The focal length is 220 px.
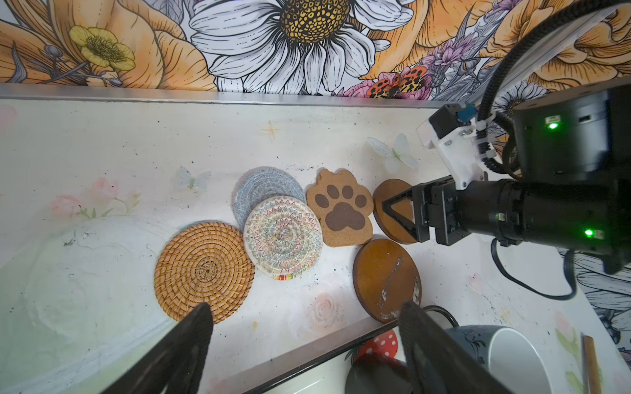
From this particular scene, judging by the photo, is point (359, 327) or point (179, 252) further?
point (359, 327)

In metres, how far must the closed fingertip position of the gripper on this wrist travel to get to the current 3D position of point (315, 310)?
0.213

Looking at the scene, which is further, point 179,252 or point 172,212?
point 172,212

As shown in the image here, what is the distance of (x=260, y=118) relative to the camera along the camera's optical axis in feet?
1.244

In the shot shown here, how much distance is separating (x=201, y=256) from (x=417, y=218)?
263 mm

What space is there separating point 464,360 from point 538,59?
76.8 centimetres

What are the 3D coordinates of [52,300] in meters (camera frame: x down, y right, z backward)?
(0.100, -0.244, -0.211)

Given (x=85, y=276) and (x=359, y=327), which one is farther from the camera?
(x=359, y=327)

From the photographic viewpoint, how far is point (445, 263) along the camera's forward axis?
1.246ft

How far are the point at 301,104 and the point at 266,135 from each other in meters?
0.110

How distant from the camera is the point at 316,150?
39.1cm

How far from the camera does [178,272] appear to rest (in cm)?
24.9

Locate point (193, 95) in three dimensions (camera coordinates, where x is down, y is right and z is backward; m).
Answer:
(-0.148, -0.192, -0.371)

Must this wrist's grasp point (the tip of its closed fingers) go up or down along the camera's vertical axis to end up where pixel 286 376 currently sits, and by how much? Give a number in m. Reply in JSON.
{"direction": "down", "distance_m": 0.132}

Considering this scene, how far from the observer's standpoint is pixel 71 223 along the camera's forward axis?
0.240 meters

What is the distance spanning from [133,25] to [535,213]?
1.574 feet

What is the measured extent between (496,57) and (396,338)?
2.062 feet

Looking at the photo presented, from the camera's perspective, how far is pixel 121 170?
27.8 cm

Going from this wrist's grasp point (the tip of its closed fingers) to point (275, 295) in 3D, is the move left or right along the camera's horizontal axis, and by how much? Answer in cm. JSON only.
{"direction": "left", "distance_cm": 4.0}

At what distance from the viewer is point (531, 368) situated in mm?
237

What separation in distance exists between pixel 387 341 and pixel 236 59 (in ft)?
1.457

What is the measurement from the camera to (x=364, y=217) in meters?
0.359

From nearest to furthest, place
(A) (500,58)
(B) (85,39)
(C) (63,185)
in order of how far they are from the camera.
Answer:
1. (C) (63,185)
2. (B) (85,39)
3. (A) (500,58)

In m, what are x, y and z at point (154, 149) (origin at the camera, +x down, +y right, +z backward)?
(-0.051, -0.208, -0.301)

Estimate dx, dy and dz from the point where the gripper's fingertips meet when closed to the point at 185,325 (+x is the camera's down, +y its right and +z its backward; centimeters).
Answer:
(-0.6, -4.2, 1.6)

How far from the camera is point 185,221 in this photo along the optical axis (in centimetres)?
27.7

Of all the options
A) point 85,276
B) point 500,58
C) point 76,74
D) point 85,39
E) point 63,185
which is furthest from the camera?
point 500,58
